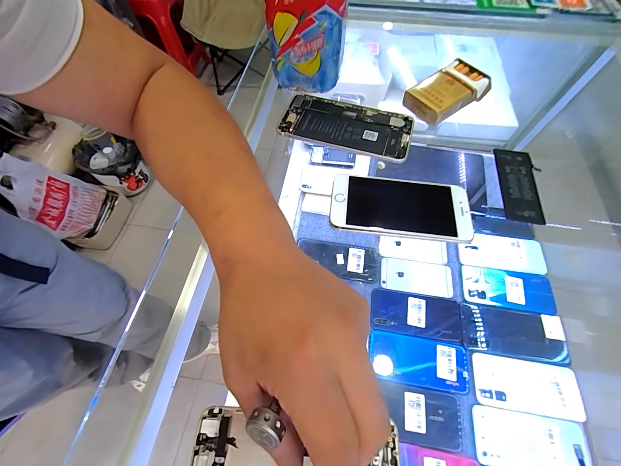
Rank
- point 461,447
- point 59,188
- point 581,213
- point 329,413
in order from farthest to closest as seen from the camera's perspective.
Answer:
point 59,188 > point 581,213 > point 461,447 > point 329,413

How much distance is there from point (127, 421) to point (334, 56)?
1210 mm

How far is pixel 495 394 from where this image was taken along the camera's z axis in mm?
425

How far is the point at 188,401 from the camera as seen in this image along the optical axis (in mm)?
985

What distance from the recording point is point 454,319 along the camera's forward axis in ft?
1.58

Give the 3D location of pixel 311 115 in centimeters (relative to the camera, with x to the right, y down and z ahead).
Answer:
(0.1, -14.8, 33.7)

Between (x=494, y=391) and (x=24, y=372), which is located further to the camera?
(x=24, y=372)

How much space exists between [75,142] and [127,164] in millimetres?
297

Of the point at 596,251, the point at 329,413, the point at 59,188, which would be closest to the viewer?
the point at 329,413

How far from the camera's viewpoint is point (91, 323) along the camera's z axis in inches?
23.93

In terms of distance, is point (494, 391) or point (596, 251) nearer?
point (494, 391)

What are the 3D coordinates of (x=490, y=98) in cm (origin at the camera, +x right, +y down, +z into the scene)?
(56.5, -42.3, 84.6)

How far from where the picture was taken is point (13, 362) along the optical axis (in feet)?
1.73

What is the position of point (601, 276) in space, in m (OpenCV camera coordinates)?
(0.556, 0.083, 0.514)

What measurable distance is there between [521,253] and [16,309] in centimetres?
95.9

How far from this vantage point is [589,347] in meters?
0.45

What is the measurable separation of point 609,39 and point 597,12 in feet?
0.18

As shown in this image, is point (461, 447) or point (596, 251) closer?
point (461, 447)

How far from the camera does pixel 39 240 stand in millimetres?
500

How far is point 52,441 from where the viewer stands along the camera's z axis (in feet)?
3.04

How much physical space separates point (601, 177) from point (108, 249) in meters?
1.79

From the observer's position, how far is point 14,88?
0.684ft

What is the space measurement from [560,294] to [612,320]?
0.09 m
